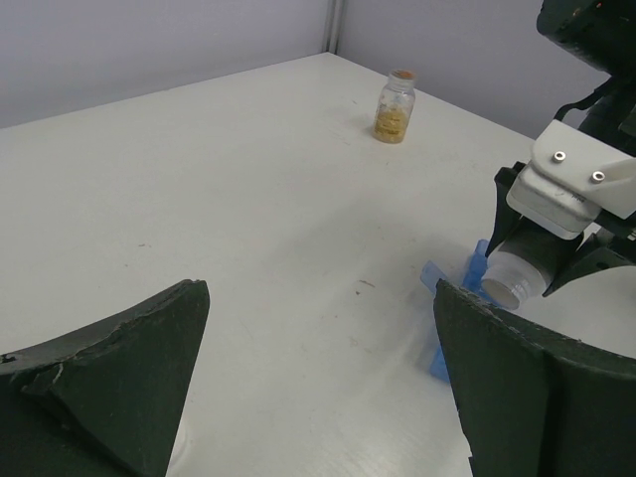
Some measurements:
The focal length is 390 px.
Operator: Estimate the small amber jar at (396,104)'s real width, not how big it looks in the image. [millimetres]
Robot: 50 mm
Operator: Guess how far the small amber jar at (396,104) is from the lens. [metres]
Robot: 0.548 m
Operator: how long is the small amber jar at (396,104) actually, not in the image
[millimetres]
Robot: 99 mm
